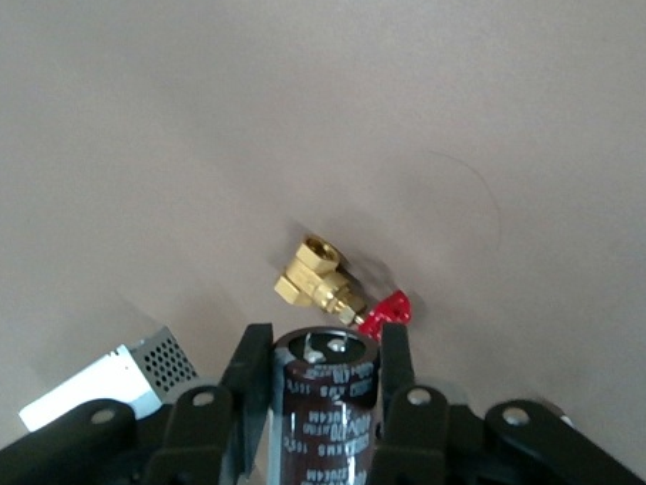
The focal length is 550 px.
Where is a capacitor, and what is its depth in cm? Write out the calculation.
Position in the image: (322, 416)
Edges: (272, 411), (374, 417)
Span in pixels = √((374 − 272)² + (417 − 411)²) = 102 px
Physical span ≈ 2.7 cm
Depth = focal length × physical span ÷ span in pixels = 550 × 2.7 ÷ 102 = 14.6 cm
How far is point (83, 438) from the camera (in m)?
0.10
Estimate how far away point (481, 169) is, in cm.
30.0
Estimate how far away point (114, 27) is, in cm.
33.4
